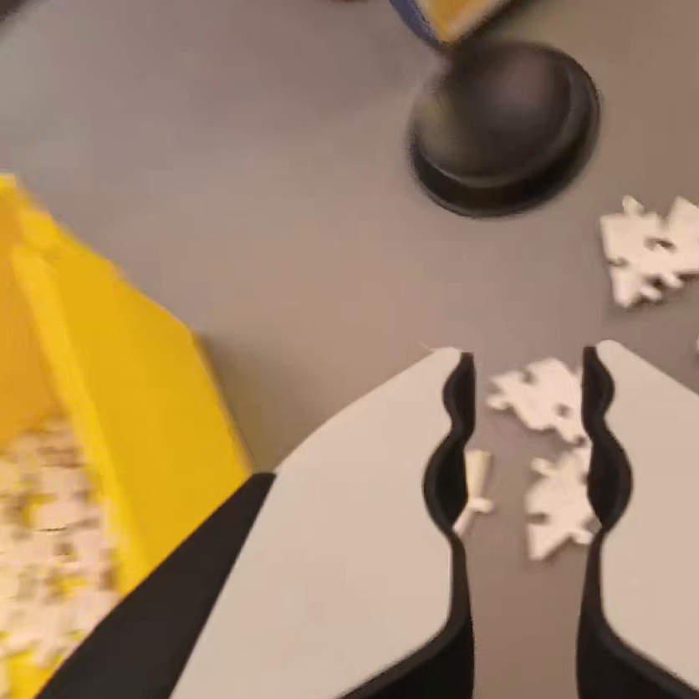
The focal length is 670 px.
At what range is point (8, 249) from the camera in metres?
0.29

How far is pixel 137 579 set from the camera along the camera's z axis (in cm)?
19.0

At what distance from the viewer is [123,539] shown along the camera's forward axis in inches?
7.79

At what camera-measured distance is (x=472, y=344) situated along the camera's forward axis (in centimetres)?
27.9

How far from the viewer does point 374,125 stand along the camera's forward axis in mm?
344

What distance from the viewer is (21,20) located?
1.622ft

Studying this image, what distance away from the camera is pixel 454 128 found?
0.30 m
